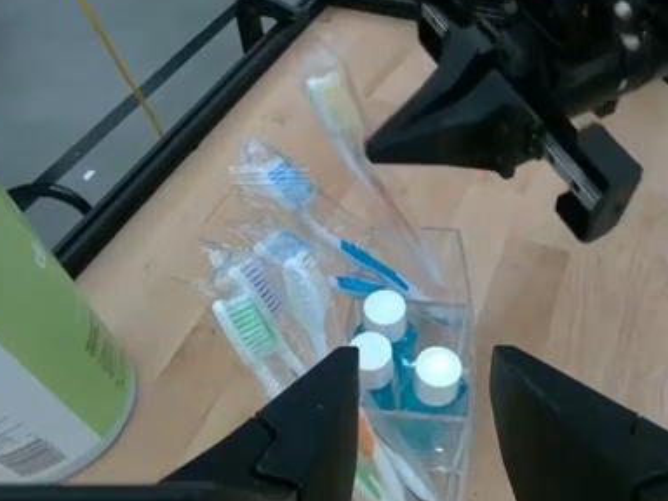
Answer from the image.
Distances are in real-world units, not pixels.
**How long would a straight line from the point at <152, 113> to the point at <145, 89> be? A rough figure will do.**
17 centimeters.

**The point at <454, 411> is it farther from camera than the point at <145, 89>? Write 1 for yes and 0 for no.**
0

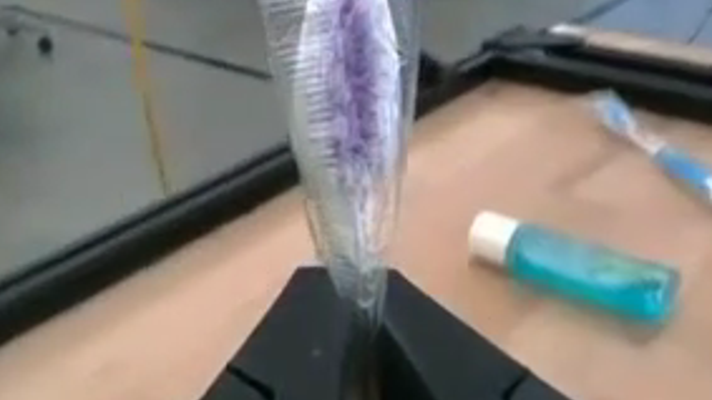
**How long would a straight line from the point at <184, 305> to the point at <177, 51> be? A rough figure will do.**
342 centimeters.

**The point at <665, 330> is it farther from camera than the point at <597, 91>? Write 1 for yes and 0 for no.**
0

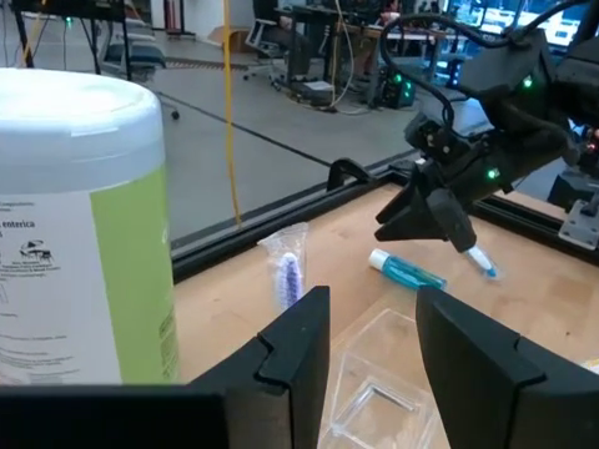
**How long would a straight line from the point at <21, 23> to the point at <580, 145> be? A rough figure will do.**
294 centimeters.

**The point at <90, 159> is it farther from camera than the point at <580, 145>? Write 1 for yes and 0 for no.**
0

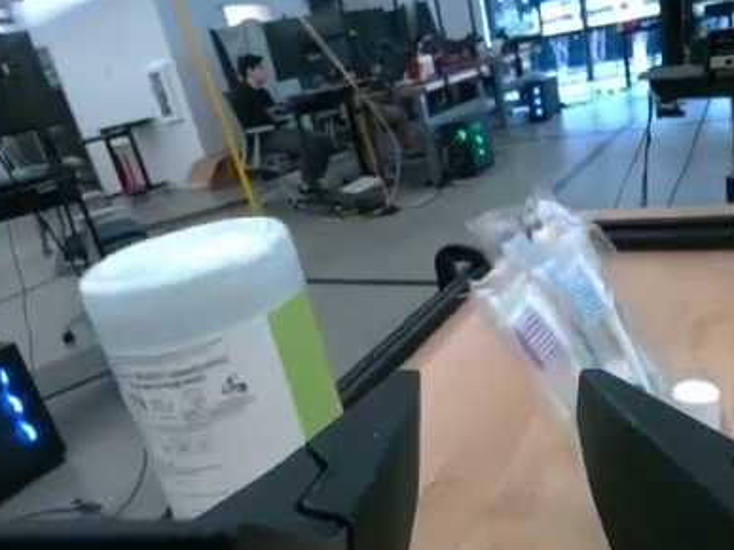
**How long would a straight line from the point at <12, 509> to the point at <607, 224> be? A rough figure will do.**
224 centimeters.

**The point at <351, 264> is it farther from camera than the point at <607, 224>? Write 1 for yes and 0 for no.**
1

